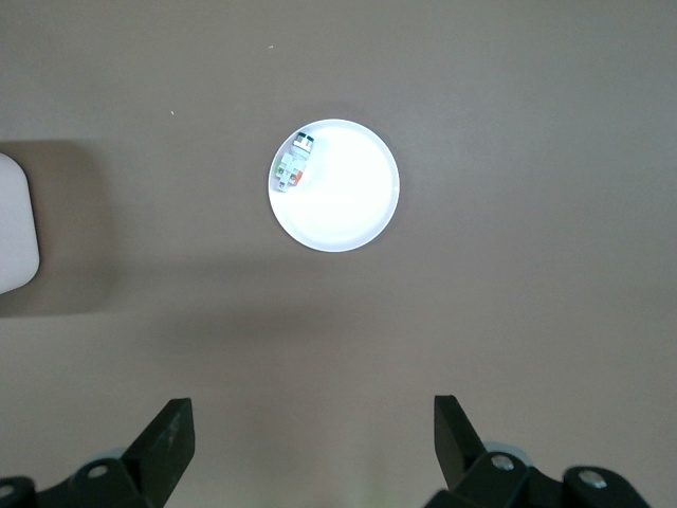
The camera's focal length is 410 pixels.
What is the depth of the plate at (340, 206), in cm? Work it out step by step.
Actual size ≈ 18.4 cm
Edges: (334, 120), (334, 251)
Size in the image = 251 − 120 = 131 px
Depth = focal length × actual size / size in the image = 410 × 18.4 / 131 = 57.6 cm
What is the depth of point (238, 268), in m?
0.609
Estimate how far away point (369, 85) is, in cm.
57.1
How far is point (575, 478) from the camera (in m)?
0.096
